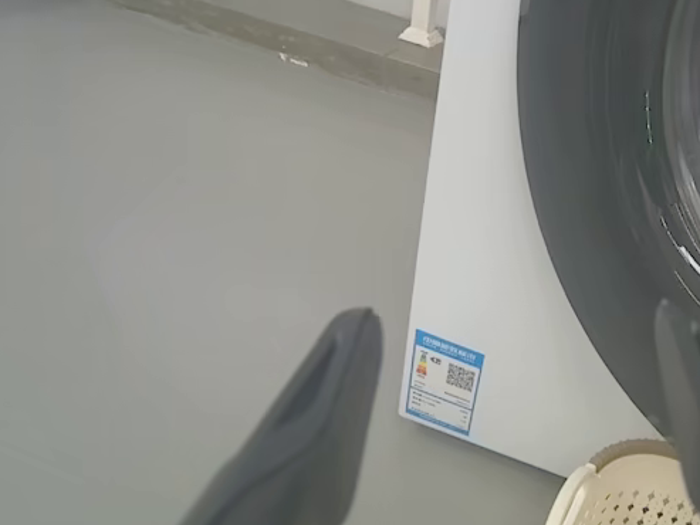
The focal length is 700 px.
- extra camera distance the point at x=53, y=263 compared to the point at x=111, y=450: 219 mm.
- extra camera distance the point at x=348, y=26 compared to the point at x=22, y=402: 613 mm.
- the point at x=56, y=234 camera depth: 976 mm.
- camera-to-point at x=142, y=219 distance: 1008 mm.
